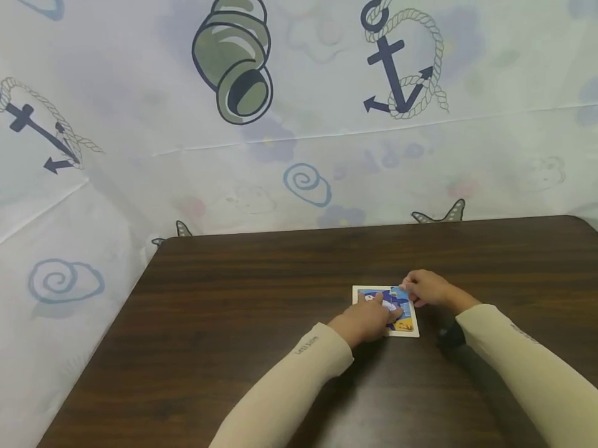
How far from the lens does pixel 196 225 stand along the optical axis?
0.79m

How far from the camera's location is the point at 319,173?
64.1cm

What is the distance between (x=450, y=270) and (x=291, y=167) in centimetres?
40.3

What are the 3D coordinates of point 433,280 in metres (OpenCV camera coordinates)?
(0.218, 0.101, 0.482)

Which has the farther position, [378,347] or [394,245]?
[394,245]

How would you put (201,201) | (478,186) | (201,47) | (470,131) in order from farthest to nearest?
1. (201,201)
2. (478,186)
3. (470,131)
4. (201,47)

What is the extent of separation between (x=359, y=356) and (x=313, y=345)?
175 millimetres

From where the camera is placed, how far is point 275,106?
54.4 cm

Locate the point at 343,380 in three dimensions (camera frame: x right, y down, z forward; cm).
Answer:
(7.1, 27.3, 46.9)

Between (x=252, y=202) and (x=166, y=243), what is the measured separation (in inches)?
10.80

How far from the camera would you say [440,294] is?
1.489ft

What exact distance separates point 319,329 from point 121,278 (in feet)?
1.57

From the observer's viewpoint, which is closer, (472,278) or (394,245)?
(472,278)

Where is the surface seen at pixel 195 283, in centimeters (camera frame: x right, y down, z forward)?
(-22.5, 14.4, 65.2)

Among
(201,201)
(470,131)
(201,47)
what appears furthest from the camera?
(201,201)

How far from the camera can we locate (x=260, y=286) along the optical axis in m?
0.62

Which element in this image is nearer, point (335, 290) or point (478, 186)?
point (335, 290)

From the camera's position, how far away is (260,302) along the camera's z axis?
0.58 meters

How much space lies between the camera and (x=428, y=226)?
74.2 centimetres

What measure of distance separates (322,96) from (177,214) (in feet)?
1.55

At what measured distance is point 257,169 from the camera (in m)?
0.65

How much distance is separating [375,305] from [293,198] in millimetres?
339

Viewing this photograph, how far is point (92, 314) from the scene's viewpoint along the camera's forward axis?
0.58 meters
